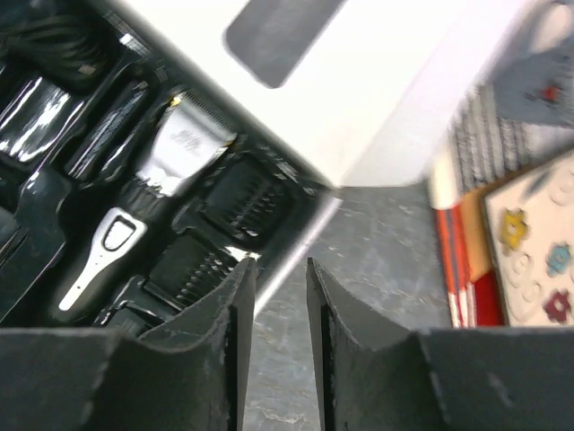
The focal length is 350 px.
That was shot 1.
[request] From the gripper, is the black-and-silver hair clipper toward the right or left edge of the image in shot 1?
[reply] left
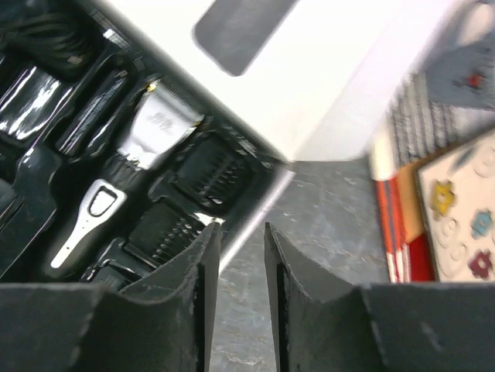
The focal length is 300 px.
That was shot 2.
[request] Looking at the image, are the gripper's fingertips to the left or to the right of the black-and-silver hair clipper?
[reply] right
